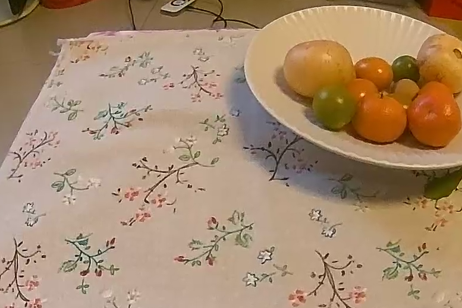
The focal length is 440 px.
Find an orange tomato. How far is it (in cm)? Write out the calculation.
Location: (379, 119)
Endpoints: (357, 109), (405, 129)
Size in pixels = √((405 − 357)² + (129 − 109)²) = 52 px
Actual size ≈ 3.6 cm
Depth = focal length × actual size / size in pixels = 440 × 3.6 / 52 = 30.5 cm
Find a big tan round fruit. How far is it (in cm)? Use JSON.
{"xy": [313, 65], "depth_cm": 29.4}
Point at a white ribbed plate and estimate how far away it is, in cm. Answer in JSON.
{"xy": [389, 35], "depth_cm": 37.3}
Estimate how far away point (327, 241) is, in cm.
27.5
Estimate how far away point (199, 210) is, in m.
0.285
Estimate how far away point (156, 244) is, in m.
0.269
